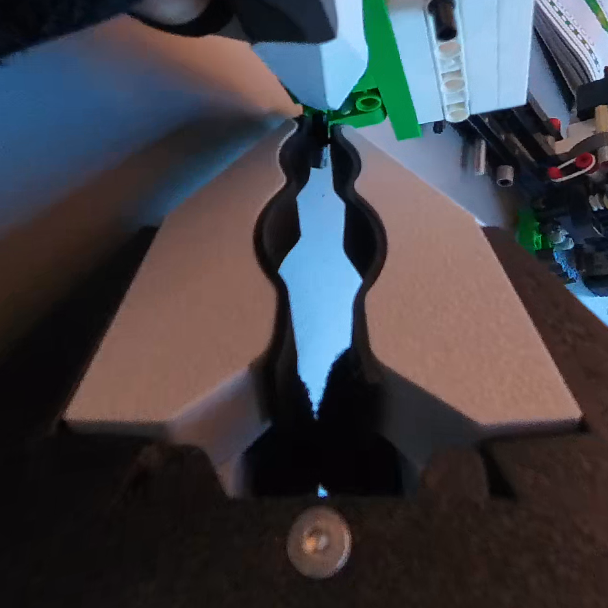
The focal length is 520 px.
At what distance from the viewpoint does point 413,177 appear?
104 mm

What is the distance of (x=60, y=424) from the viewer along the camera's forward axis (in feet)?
0.232

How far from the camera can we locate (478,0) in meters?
0.100

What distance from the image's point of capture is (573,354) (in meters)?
0.074

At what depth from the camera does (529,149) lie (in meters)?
0.234

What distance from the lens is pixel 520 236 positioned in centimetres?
24.3

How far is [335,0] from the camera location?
66 millimetres
